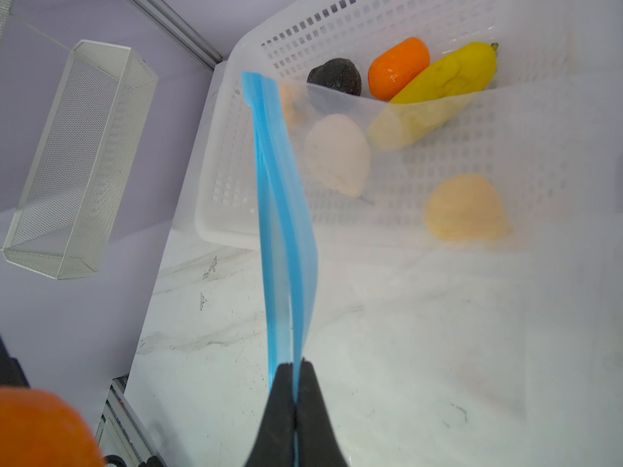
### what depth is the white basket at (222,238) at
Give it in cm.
29.2 centimetres.

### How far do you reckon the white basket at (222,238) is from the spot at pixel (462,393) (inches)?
Looks like 10.4 inches.

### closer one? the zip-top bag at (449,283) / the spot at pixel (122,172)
The zip-top bag at (449,283) is the nearer one.

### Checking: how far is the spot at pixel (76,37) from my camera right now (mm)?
Roughly 417 millimetres from the viewpoint.

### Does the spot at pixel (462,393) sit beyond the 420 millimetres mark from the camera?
no

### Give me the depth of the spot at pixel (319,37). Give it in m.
The depth is 0.307 metres.

